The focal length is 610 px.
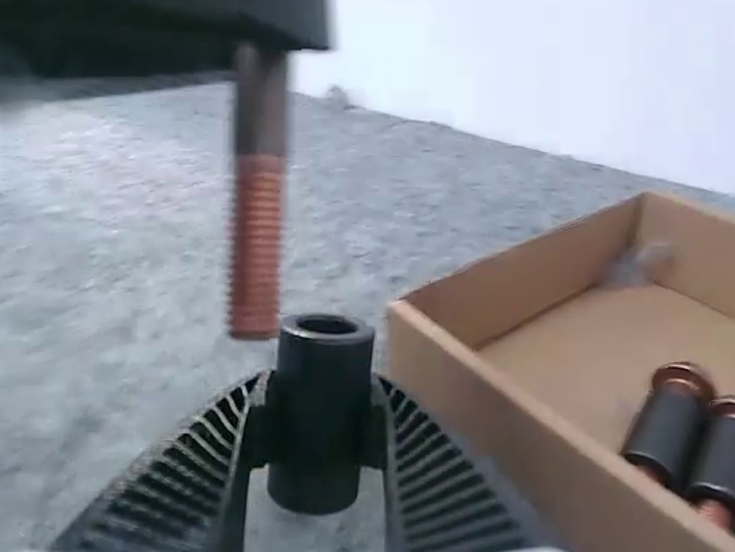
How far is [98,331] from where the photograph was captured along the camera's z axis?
24.7 centimetres

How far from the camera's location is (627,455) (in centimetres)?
17.9

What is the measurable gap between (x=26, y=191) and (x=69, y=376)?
0.185 metres

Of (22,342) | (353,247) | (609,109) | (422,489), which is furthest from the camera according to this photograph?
(609,109)

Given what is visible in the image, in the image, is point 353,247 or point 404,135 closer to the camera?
point 353,247

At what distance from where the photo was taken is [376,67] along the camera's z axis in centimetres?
50.3

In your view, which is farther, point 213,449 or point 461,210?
point 461,210

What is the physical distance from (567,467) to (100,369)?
0.550 feet

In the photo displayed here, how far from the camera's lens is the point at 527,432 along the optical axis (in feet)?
0.524

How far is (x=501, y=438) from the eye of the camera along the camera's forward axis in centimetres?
16.9

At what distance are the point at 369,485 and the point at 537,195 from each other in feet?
0.791

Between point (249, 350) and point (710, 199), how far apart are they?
30.0 cm

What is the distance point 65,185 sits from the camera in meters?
0.369

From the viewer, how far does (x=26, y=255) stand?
29.6 centimetres

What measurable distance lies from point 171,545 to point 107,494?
14 mm

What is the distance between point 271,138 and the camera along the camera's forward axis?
10.0 cm

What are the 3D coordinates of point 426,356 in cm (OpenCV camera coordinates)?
(1.8, 2.4, 18.6)

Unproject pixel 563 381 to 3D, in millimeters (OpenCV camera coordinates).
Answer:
(73, 39, 228)

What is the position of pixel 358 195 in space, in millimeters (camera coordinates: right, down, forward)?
(-5, -48, 364)

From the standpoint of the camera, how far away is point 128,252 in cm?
30.1

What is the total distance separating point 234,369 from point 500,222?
0.177 meters

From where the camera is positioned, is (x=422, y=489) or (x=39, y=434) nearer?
(x=422, y=489)

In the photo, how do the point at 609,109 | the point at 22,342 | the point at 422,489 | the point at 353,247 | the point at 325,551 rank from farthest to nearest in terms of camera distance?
1. the point at 609,109
2. the point at 353,247
3. the point at 22,342
4. the point at 325,551
5. the point at 422,489
